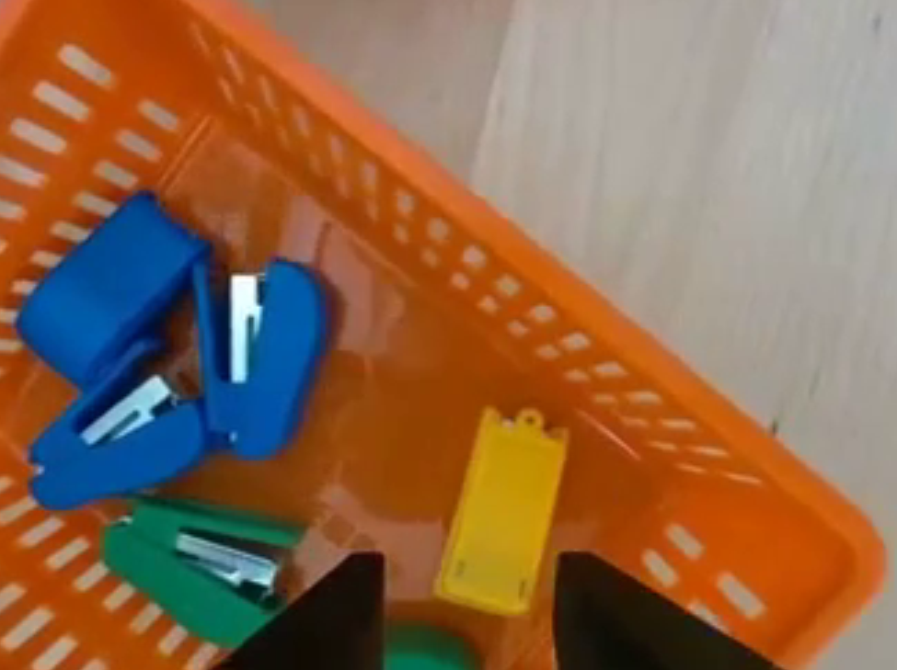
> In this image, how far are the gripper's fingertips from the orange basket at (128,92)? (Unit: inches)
4.4 inches
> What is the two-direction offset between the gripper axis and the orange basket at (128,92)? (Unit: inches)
2.2 inches left; 2.3 inches up
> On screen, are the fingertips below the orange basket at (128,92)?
yes
